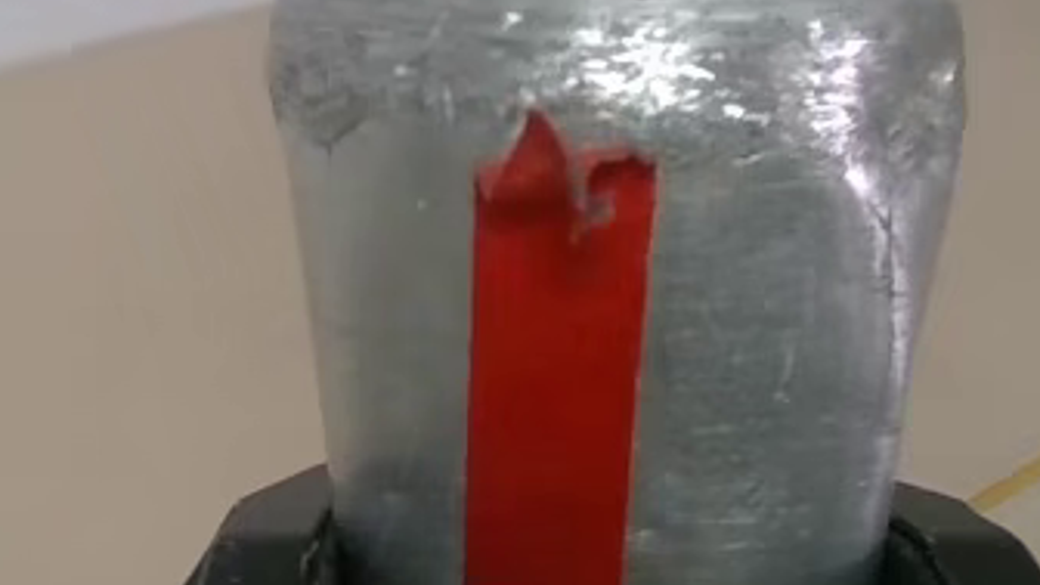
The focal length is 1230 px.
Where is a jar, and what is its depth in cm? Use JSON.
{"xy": [614, 462], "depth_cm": 6.8}
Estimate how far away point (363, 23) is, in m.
0.068
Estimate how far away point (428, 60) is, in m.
0.065
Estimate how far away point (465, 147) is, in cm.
6.5
